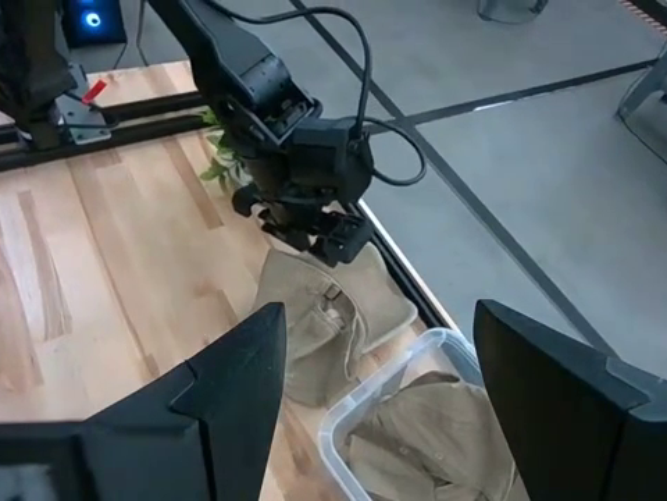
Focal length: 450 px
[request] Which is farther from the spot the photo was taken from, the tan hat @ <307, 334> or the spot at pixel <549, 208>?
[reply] The spot at pixel <549, 208>
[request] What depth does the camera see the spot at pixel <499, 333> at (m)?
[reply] About 0.09 m
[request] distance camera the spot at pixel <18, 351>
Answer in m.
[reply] About 0.52 m
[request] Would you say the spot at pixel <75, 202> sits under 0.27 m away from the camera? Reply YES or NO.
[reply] NO
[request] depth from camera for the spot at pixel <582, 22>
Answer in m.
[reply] About 3.42 m
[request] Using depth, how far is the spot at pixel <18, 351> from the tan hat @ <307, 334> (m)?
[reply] About 0.33 m
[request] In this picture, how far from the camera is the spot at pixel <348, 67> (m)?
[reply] About 2.45 m
